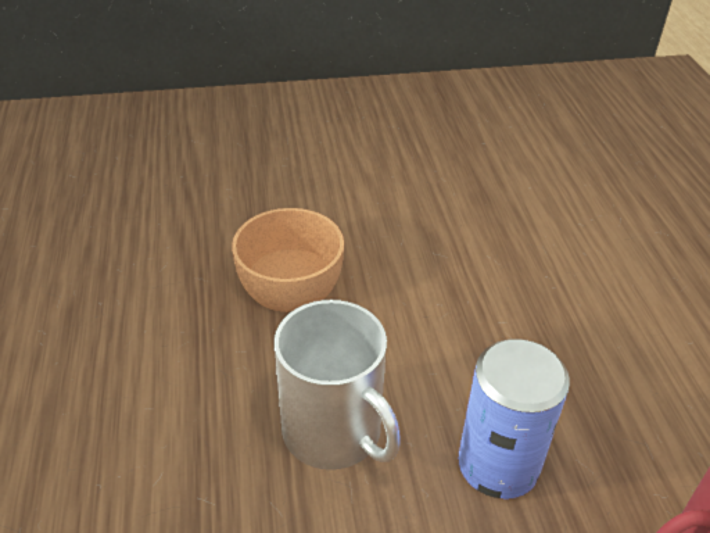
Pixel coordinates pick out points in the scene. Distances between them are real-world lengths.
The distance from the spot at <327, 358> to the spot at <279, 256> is 18.2 cm.
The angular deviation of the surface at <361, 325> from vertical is 0 degrees.
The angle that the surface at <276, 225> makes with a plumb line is 5 degrees.
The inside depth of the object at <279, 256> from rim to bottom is 4.6 cm.
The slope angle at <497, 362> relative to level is 0 degrees.
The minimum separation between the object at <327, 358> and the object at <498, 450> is 5.4 cm.
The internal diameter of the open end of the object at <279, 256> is 10.1 cm.
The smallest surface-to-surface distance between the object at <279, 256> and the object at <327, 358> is 8.6 cm.
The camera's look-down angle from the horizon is 43 degrees.
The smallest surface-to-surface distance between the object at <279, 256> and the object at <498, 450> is 19.4 cm.
